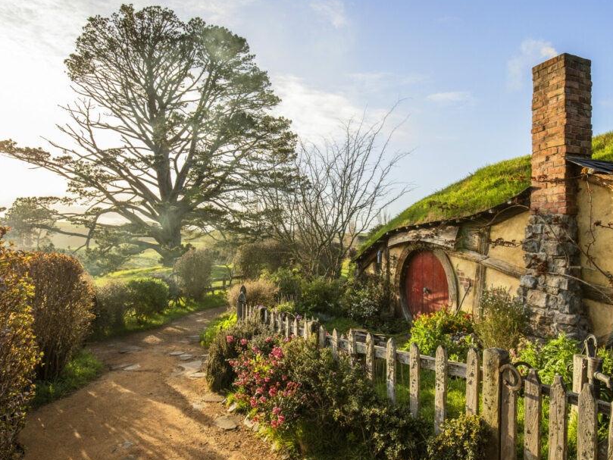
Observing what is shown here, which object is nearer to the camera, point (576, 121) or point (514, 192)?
point (576, 121)

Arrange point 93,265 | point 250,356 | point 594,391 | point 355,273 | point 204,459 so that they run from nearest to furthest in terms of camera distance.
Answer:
1. point 594,391
2. point 204,459
3. point 250,356
4. point 355,273
5. point 93,265

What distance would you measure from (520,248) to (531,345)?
7.43ft

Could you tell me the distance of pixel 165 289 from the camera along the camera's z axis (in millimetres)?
13053

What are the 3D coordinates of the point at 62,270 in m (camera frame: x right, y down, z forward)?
(-4.67, 0.77, 7.61)

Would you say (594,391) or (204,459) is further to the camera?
(204,459)

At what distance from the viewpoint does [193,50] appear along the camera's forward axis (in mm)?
19935

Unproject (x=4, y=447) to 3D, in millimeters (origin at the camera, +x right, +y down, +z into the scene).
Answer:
(-2667, 1925, 3540)

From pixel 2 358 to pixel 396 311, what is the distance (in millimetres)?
9331

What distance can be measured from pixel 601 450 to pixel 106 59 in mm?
22457

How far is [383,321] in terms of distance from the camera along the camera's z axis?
1096 centimetres

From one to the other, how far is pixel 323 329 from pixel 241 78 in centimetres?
1770

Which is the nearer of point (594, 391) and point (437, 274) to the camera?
point (594, 391)

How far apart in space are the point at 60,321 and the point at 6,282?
4036mm

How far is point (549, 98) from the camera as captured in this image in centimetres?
638

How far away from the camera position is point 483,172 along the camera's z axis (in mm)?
11128

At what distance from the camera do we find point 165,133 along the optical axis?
1842 cm

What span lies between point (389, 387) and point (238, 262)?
49.3ft

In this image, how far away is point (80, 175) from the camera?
17.8m

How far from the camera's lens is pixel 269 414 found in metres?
4.81

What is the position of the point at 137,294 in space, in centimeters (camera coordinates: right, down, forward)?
(-520, 199, 1215)

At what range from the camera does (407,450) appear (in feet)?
12.6

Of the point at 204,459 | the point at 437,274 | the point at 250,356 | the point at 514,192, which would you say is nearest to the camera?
the point at 204,459
